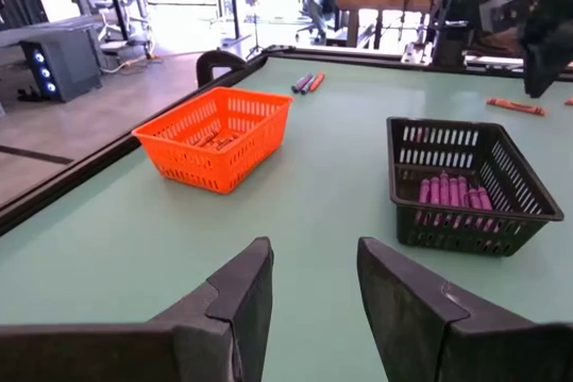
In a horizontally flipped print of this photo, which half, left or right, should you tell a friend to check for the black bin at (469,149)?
left
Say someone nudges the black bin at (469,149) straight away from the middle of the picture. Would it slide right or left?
right
